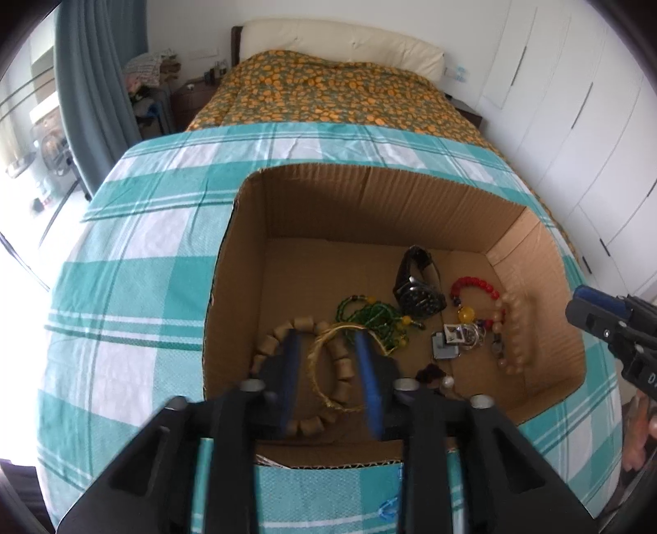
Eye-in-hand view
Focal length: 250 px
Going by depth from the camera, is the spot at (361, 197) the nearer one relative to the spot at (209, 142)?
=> Yes.
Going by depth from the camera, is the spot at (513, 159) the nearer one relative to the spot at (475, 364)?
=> No.
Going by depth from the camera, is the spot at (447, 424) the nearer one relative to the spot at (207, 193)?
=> Yes.
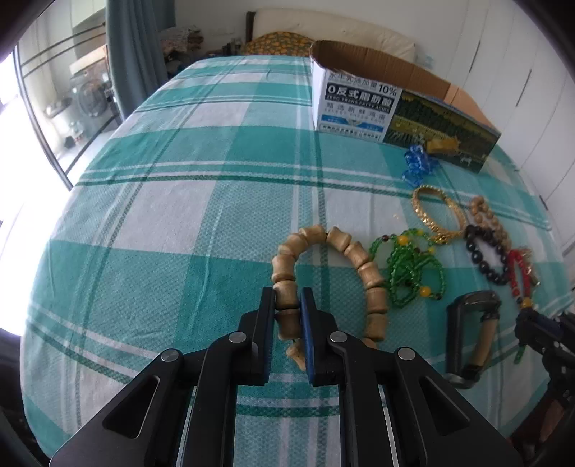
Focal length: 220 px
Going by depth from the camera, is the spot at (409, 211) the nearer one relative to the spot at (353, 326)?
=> No.
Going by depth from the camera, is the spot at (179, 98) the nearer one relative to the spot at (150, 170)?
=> No.
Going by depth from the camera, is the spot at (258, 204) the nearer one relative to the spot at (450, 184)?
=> Yes.
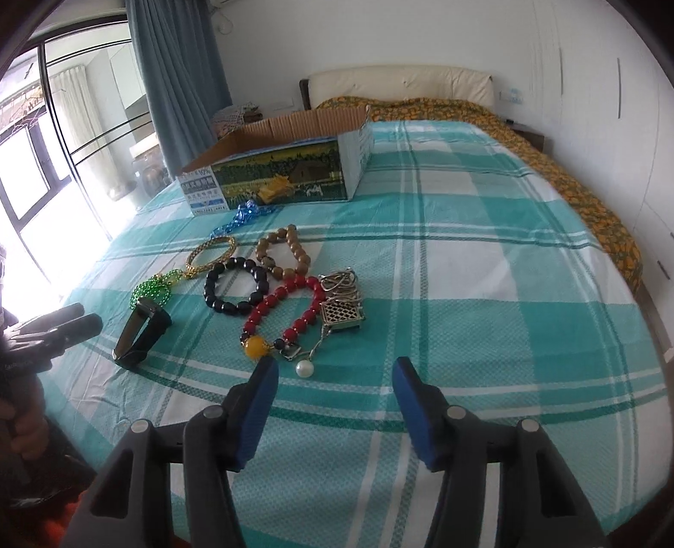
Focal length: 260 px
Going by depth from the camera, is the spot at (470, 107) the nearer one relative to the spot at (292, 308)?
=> No.
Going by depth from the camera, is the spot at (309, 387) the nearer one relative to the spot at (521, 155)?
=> Yes.
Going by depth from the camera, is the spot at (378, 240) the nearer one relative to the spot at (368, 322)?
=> No.
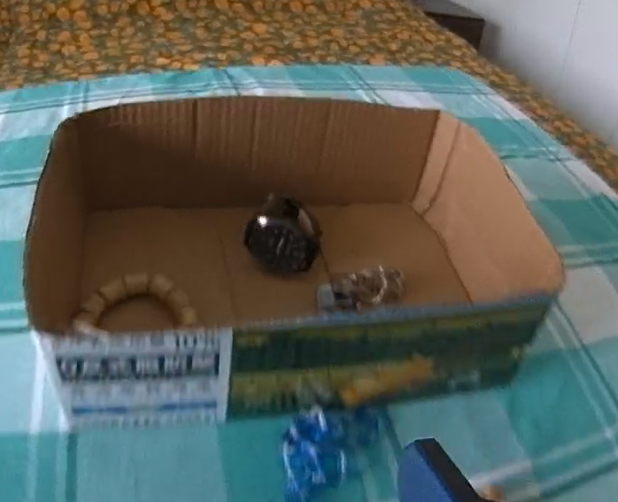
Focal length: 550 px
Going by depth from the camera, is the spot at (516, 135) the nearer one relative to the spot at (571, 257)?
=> No.
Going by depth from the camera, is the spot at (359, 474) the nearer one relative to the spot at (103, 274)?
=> Yes.
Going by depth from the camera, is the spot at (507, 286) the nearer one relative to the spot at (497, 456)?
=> No.
